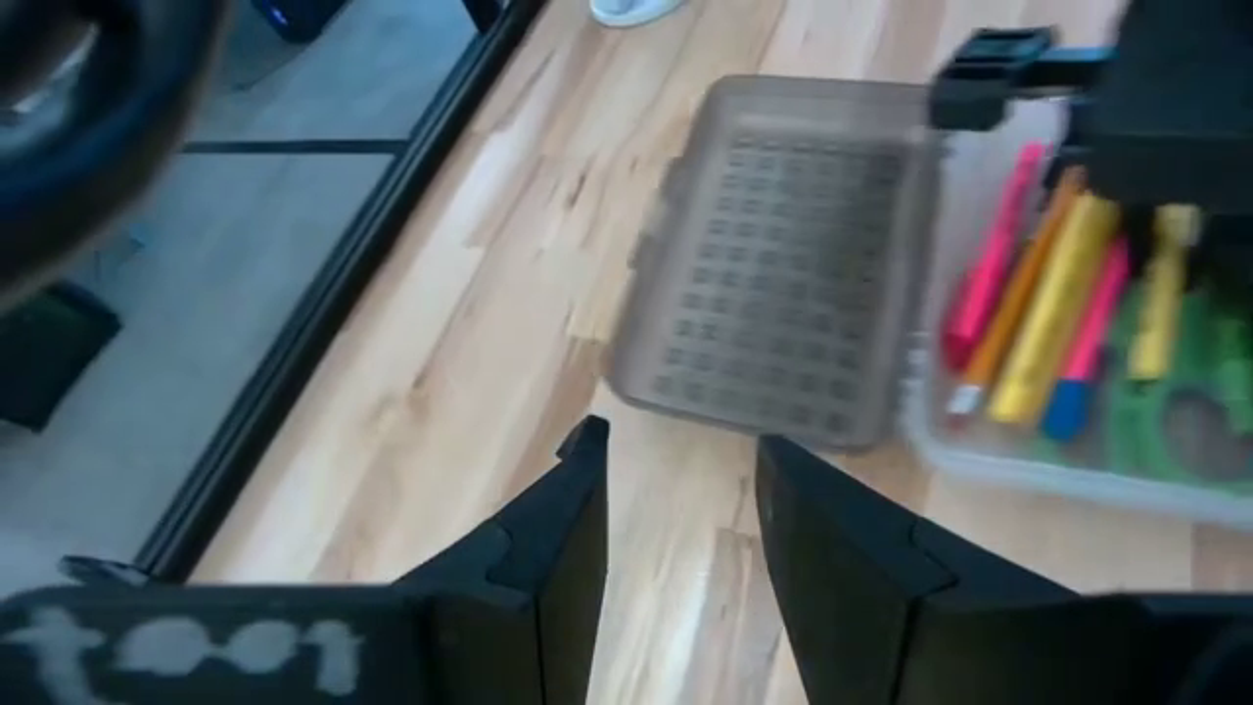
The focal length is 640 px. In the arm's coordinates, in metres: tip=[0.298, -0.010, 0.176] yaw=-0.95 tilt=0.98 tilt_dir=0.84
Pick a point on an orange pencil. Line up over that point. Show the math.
Orange pencil: at (993, 345)
Spot straight below the gripper: (800, 654)
Error right in the picture ~ 0.106 m
Error up in the picture ~ 0.121 m
Picture right, in the arm's axes = (cos(yaw), sin(yaw)) = (cos(-0.95), sin(-0.95)) = (0.582, -0.813)
Picture up, in the arm's axes = (-sin(yaw), cos(yaw)) = (0.813, 0.582)
Move = error right * picture right + error up * picture up = 0.106 * (0.582, -0.813) + 0.121 * (0.813, 0.582) = (0.160, -0.016) m
Target = tip + move = (0.298, -0.010) + (0.160, -0.016) = (0.458, -0.026) m
Distance to move = sqrt(0.160**2 + (-0.016)**2) = 0.161 m
Lined up before moving (within 0.02 m)? 0.161 >= 0.02, so no
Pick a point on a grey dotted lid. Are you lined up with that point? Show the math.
Grey dotted lid: at (780, 257)
Spot straight below the gripper: (800, 654)
Error right in the picture ~ 0.020 m (measured parallel to the ground, though from here the point appears left of the landing spot)
Error up in the picture ~ 0.201 m
Picture right, in the arm's axes = (cos(yaw), sin(yaw)) = (cos(-0.95), sin(-0.95)) = (0.582, -0.813)
Picture up, in the arm's axes = (-sin(yaw), cos(yaw)) = (0.813, 0.582)
Move = error right * picture right + error up * picture up = 0.020 * (0.582, -0.813) + 0.201 * (0.813, 0.582) = (0.175, 0.101) m
Target = tip + move = (0.298, -0.010) + (0.175, 0.101) = (0.473, 0.091) m
Distance to move = sqrt(0.175**2 + 0.101**2) = 0.202 m
Lined up (within 0.02 m)? 0.202 >= 0.02, so no
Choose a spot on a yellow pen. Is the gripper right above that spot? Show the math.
Yellow pen: at (1085, 235)
Spot straight below the gripper: (800, 654)
Error right in the picture ~ 0.150 m
Error up in the picture ~ 0.155 m
Picture right, in the arm's axes = (cos(yaw), sin(yaw)) = (cos(-0.95), sin(-0.95)) = (0.582, -0.813)
Picture up, in the arm's axes = (-sin(yaw), cos(yaw)) = (0.813, 0.582)
Move = error right * picture right + error up * picture up = 0.150 * (0.582, -0.813) + 0.155 * (0.813, 0.582) = (0.213, -0.032) m
Target = tip + move = (0.298, -0.010) + (0.213, -0.032) = (0.511, -0.042) m
Distance to move = sqrt(0.213**2 + (-0.032)**2) = 0.215 m
Lined up (within 0.02 m)? 0.215 >= 0.02, so no
